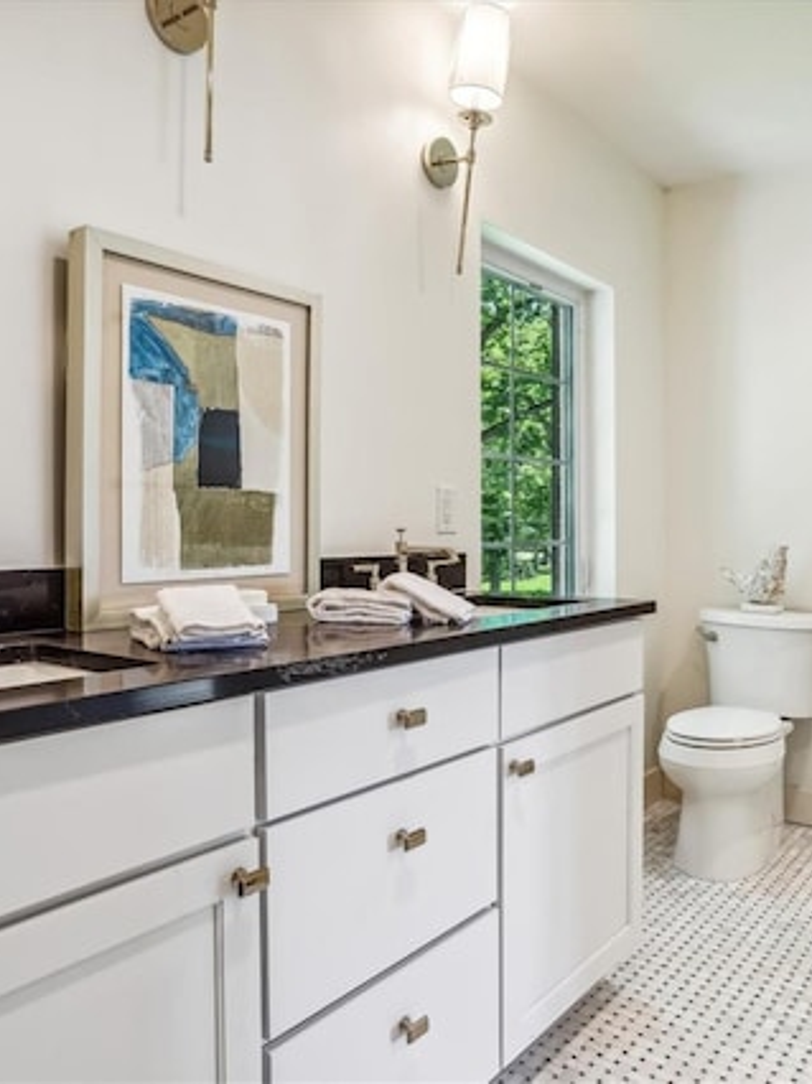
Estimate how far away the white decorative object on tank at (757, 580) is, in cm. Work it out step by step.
Endpoints: (776, 545), (776, 612)
Actual size ≈ 24.2 cm
Size in pixels = 612 − 545 = 67 px
Focal length ≈ 870 px
Distance = focal length × actual size / size in pixels = 870 × 24.2 / 67 = 314.2 cm
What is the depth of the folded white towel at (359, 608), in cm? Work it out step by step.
Endpoints: (305, 605), (413, 609)
Actual size ≈ 19.6 cm
Size in pixels = √((413 − 305)² + (609 − 605)²) = 108 px
Distance = focal length × actual size / size in pixels = 870 × 19.6 / 108 = 157.9 cm
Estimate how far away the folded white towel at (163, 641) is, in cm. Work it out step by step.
Endpoints: (129, 624), (267, 644)
Actual size ≈ 20.0 cm
Size in pixels = √((267 − 129)² + (644 − 624)²) = 139 px
Distance = focal length × actual size / size in pixels = 870 × 20.0 / 139 = 125.2 cm
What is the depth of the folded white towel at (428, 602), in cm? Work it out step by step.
Endpoints: (385, 577), (469, 622)
Actual size ≈ 18.0 cm
Size in pixels = √((469 − 385)² + (622 − 577)²) = 95 px
Distance = focal length × actual size / size in pixels = 870 × 18.0 / 95 = 164.8 cm
